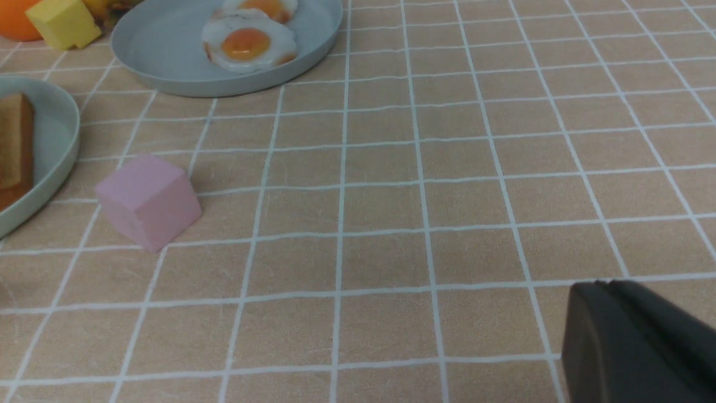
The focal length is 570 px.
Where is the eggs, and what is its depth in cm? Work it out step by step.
Location: (247, 42)
Edges: (204, 49), (290, 30)
Span in pixels = √((290 − 204)² + (49 − 30)²) = 88 px
Actual span ≈ 7.1 cm
Distance = focal length × actual span / span in pixels = 570 × 7.1 / 88 = 46.0 cm
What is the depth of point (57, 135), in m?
0.388
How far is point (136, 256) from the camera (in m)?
0.311
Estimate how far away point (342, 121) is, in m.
0.393
